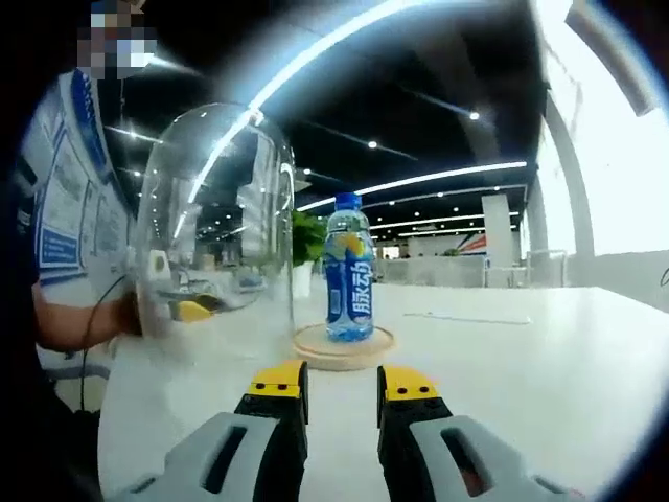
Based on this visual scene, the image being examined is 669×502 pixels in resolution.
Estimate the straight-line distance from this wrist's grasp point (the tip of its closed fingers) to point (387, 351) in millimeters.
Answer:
155

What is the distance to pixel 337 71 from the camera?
1797 mm

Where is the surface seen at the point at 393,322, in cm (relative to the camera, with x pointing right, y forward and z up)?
(10.6, 44.5, -13.7)

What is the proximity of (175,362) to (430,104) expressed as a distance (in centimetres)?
316.1

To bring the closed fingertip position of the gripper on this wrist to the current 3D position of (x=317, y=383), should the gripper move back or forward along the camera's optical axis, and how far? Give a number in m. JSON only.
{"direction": "forward", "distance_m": 0.076}

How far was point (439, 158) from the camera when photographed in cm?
328.9

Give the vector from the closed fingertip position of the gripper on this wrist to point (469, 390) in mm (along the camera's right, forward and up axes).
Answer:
(110, 31, -72)

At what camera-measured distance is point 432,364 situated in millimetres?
232

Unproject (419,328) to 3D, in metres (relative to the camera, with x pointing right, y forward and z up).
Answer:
(0.145, 0.389, -0.135)

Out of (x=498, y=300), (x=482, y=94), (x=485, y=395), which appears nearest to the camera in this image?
(x=485, y=395)

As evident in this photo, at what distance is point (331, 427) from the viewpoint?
0.131 metres

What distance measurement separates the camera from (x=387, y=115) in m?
2.496

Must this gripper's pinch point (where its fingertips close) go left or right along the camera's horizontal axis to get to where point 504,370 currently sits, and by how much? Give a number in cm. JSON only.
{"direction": "right", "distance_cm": 17.1}

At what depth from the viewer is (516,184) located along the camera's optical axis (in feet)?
11.386

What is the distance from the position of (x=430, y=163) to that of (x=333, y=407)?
4.075 metres

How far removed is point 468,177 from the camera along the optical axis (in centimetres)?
369.7

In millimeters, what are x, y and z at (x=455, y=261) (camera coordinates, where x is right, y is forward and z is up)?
(597, 1079, -23)

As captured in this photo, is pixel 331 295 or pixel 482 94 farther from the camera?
pixel 482 94

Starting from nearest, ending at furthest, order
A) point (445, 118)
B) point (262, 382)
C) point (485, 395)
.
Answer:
point (262, 382)
point (485, 395)
point (445, 118)

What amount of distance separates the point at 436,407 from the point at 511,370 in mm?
204

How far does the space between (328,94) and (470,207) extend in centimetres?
421.0

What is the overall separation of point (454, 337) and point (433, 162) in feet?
12.671

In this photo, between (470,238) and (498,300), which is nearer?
(498,300)

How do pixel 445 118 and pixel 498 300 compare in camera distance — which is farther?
pixel 445 118

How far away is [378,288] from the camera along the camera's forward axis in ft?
3.622

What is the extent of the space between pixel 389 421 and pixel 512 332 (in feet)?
1.205

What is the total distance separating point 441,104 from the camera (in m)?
2.125
